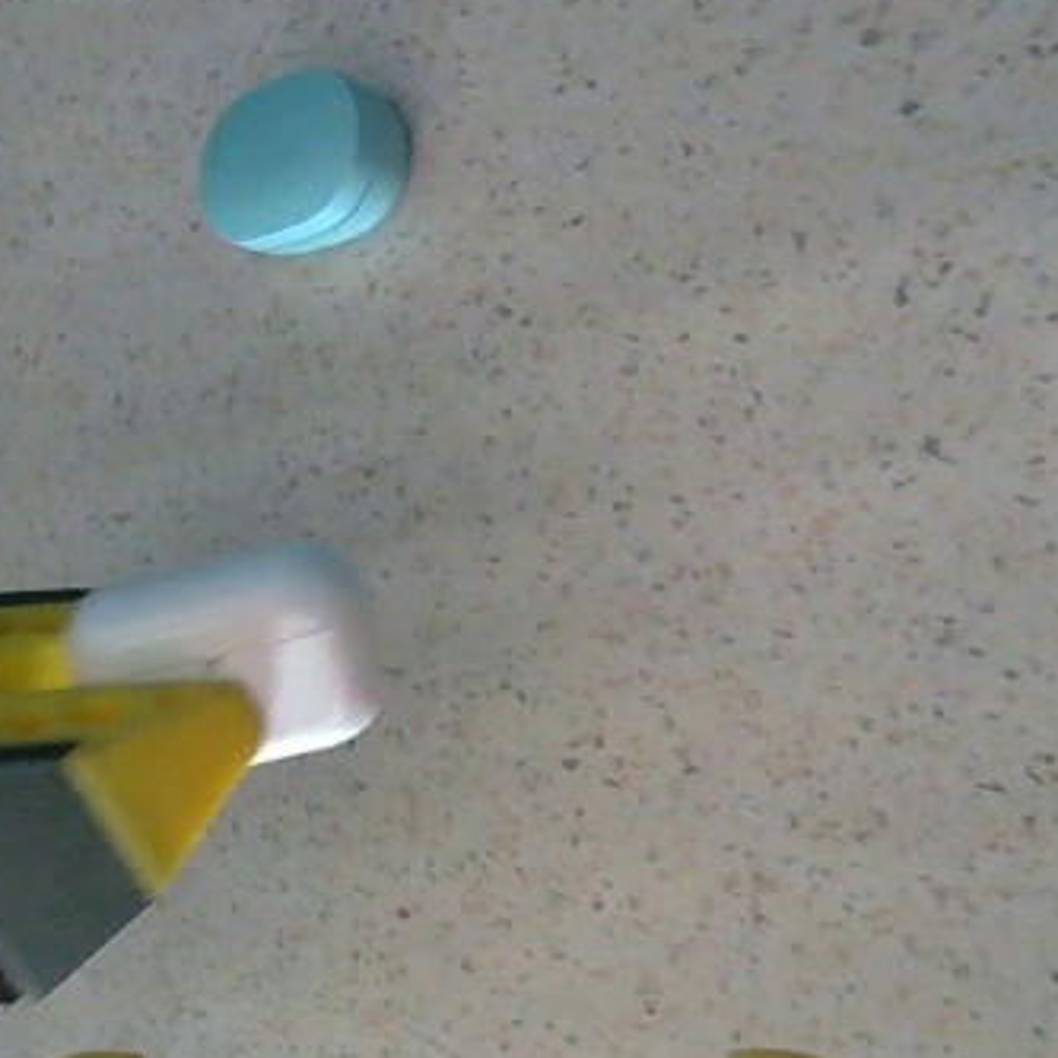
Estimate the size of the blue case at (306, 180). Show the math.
Real span ~ 4.4 cm
Edges: (306, 71), (306, 252)
Span in the image = 252 - 71 = 181 px
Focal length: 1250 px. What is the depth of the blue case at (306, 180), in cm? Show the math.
Depth = focal length * real span / span in the image = 1250 * 4.4 / 181 = 30.4 cm
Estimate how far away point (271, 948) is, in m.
0.38
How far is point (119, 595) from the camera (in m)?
0.24
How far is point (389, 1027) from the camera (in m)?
0.35
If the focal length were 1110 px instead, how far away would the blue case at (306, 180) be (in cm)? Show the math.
Depth = focal length * real span / span in the image = 1110 * 4.4 / 181 = 27.0 cm
